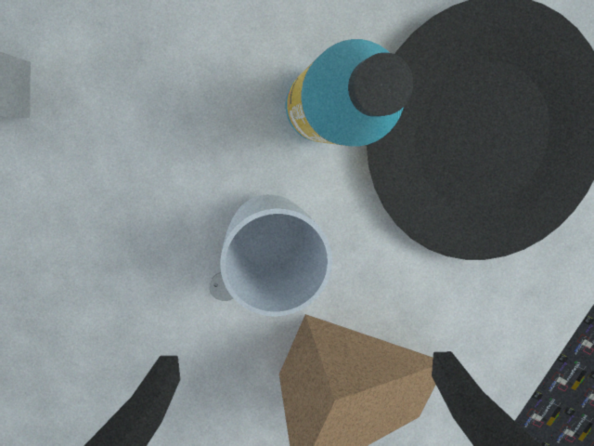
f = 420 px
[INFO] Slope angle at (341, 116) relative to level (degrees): 62
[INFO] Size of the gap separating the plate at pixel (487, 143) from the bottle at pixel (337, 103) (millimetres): 8
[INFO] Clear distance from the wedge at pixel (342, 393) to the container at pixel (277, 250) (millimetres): 51
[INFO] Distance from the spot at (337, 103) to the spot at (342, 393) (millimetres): 196
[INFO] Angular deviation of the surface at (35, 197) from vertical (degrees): 90
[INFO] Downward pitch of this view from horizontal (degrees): 76
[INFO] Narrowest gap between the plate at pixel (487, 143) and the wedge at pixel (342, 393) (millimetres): 106
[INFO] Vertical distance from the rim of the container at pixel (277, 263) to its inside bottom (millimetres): 96
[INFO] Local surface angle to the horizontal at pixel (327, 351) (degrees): 90
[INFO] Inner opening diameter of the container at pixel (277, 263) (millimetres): 73
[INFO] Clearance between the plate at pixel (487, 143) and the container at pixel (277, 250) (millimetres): 66
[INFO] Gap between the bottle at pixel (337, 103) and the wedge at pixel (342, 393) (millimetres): 168
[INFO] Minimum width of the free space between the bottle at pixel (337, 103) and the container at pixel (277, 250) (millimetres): 52
